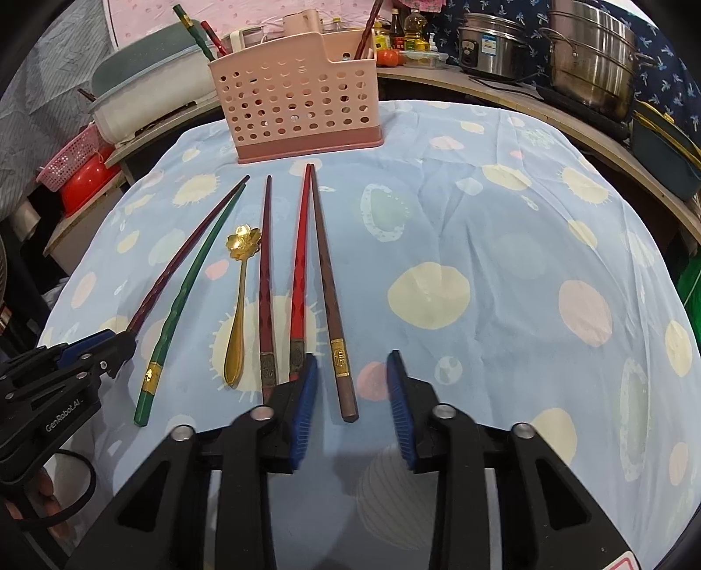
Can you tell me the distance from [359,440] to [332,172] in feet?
0.749

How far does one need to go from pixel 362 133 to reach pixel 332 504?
0.323 meters

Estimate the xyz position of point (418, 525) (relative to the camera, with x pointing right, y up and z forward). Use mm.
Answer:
(27, -93, 79)

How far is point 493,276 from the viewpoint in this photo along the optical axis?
14.8 centimetres

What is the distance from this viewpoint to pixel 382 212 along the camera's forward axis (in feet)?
0.644

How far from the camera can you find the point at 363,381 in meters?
0.123

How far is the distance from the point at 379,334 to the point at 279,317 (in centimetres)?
5.6

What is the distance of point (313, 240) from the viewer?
0.185 m

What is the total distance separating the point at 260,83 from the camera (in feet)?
0.702

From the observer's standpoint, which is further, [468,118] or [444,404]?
[468,118]

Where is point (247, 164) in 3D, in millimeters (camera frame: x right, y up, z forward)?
(-128, 159, 287)

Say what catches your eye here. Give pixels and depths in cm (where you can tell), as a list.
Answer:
- gold flower-bowled spoon (240, 308): 15.6 cm
- bright red chopstick (299, 272): 16.5 cm
- pink perforated plastic utensil basket (297, 105): 23.6 cm
- gold band (340, 358)

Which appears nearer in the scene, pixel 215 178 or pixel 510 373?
pixel 510 373

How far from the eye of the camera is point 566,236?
15.9cm

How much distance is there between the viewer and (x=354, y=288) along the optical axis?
0.156 m

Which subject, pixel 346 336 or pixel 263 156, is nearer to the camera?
pixel 346 336

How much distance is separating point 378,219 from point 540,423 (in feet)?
0.547

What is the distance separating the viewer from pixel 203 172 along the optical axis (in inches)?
11.65
